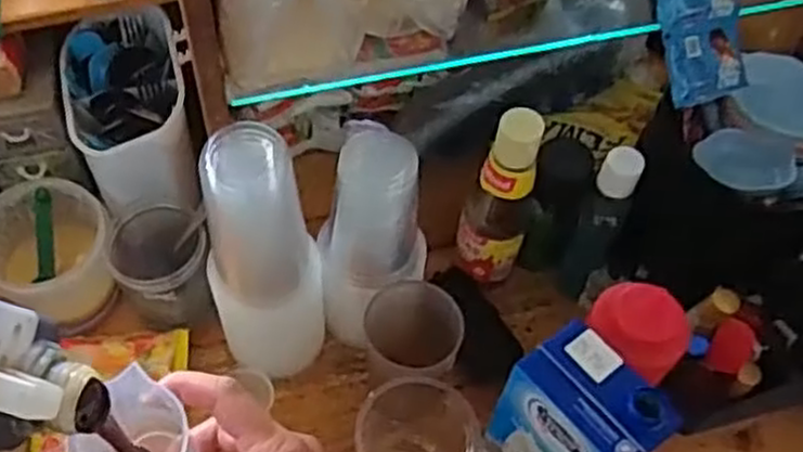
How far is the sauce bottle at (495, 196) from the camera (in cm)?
69.1
